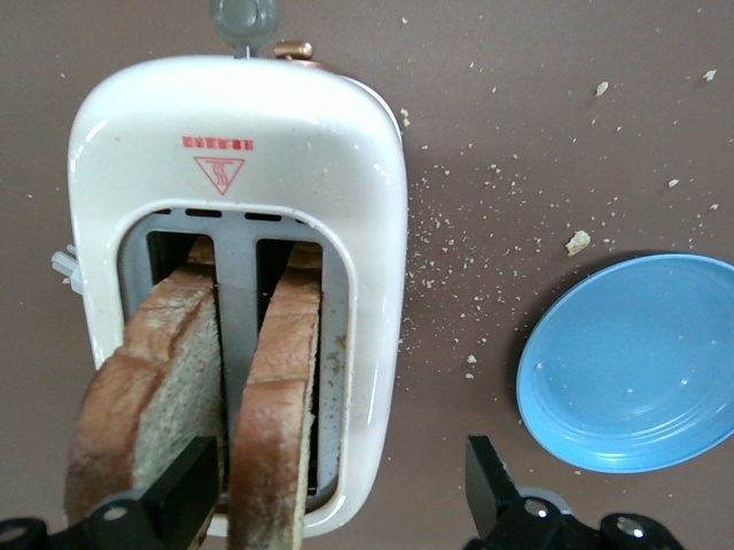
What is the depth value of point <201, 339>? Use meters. approximately 0.167 meters
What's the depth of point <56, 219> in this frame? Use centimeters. approximately 32.7 centimeters
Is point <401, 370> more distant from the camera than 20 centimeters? yes
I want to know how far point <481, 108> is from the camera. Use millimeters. approximately 295 millimeters
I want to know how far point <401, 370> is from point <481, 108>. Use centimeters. approximately 21.2 centimeters
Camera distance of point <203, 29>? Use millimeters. approximately 280 millimeters
